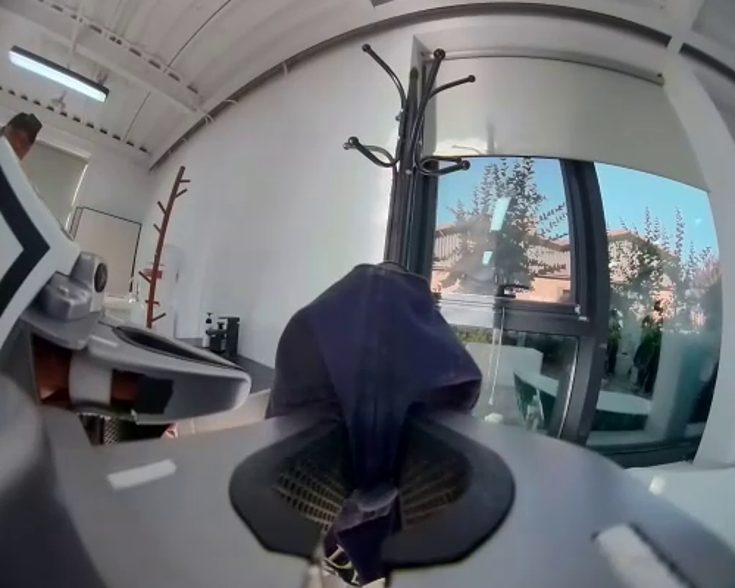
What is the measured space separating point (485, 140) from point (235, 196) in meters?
1.30

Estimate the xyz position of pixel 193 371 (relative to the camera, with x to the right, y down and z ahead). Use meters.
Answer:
(-0.089, 0.039, 0.094)

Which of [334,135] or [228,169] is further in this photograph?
[228,169]

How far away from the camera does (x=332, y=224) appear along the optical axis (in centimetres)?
80.4

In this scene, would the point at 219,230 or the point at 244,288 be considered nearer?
the point at 244,288

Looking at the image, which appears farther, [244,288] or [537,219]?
[244,288]

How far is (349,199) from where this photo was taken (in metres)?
0.79

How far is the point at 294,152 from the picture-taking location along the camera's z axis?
0.96 meters

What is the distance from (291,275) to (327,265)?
0.17m

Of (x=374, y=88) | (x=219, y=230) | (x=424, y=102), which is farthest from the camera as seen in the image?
(x=219, y=230)

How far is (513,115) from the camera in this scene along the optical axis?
0.71m

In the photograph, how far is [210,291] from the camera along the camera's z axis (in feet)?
3.62

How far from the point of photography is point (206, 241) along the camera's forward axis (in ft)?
3.91

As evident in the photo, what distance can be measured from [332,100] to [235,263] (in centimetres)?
96.0

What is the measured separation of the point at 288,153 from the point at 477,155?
877mm

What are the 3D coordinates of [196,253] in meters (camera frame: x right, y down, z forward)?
(-1.110, -0.261, 1.238)

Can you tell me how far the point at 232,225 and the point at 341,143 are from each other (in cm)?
71.4

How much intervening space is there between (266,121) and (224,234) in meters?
0.76

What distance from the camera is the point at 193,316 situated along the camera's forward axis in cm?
117.8

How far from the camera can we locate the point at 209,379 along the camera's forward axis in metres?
0.10

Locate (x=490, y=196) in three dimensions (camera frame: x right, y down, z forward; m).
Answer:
(0.531, -0.429, 0.844)

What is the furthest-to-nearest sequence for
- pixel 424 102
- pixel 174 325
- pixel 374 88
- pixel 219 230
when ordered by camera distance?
pixel 174 325 > pixel 219 230 > pixel 374 88 > pixel 424 102

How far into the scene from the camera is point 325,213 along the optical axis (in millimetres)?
825
